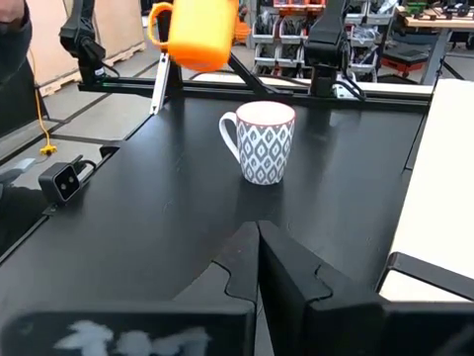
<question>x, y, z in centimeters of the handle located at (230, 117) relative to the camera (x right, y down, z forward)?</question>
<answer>1.0, -8.7, 44.7</answer>
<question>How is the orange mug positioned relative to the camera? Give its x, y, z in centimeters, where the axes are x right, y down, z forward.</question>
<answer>-3.2, -16.7, 39.6</answer>
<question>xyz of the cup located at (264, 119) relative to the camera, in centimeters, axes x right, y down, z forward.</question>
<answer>5.5, -8.1, 43.0</answer>
